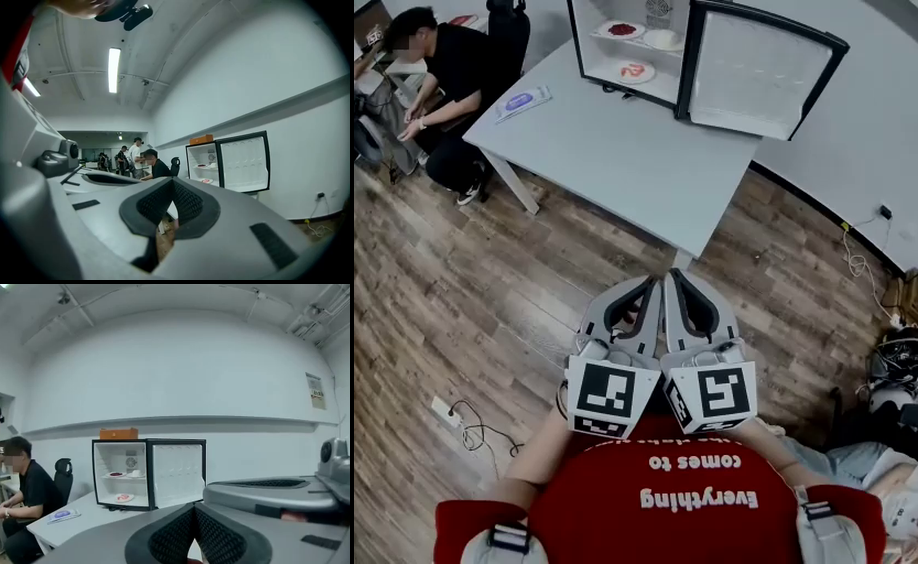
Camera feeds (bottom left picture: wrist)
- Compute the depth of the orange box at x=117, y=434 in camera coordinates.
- 0.80 m
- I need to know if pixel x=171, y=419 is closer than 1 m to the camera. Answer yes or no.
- no
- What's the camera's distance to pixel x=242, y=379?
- 1.22 m
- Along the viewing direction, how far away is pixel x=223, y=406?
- 1.18 m
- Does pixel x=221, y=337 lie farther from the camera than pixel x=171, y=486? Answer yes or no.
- yes
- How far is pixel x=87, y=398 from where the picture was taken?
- 1.36 m
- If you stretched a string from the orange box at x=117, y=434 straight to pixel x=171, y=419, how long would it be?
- 0.64 m
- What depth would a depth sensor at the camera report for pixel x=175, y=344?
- 1.37 m
